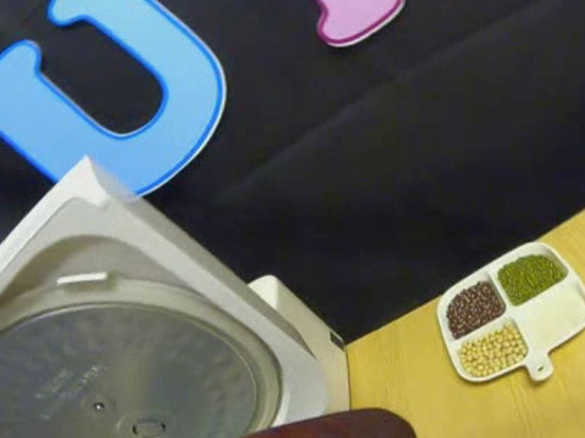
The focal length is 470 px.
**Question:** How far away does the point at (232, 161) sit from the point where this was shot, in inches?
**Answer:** I'd say 21.9 in.

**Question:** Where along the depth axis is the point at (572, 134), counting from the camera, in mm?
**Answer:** 545 mm.

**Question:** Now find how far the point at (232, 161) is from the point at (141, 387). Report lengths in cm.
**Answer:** Straight line: 37.3 cm.

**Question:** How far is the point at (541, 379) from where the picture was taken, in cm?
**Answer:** About 35.9 cm.

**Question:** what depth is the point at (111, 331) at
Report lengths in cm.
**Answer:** 21.3 cm.

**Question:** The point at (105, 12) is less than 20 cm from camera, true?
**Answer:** No.

